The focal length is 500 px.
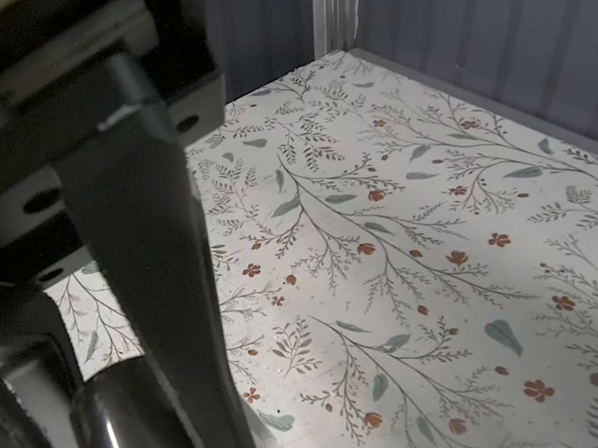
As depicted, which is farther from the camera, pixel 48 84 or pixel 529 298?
pixel 529 298

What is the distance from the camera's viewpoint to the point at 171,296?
0.265ft

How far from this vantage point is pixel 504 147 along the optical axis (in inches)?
22.78

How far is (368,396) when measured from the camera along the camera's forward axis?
14.57 inches

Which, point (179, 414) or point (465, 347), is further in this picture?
point (465, 347)

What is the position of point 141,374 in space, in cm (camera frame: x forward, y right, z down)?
(9.5, -3.3, 2.9)

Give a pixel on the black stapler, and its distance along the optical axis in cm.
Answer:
(115,427), 8.9 cm

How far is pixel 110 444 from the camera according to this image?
0.088m

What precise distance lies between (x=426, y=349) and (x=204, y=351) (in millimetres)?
341

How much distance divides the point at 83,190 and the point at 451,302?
39.4cm

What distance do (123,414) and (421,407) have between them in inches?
12.17

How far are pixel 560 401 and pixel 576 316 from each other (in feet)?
0.241

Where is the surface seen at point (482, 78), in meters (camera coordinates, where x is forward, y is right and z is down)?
(0.690, 0.207, -0.158)

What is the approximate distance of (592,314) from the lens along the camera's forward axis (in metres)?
0.416

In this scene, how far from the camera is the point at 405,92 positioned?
0.684 metres

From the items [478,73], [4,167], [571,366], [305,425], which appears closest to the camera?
[4,167]

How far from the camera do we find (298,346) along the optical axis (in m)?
0.405

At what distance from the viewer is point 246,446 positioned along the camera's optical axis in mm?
91
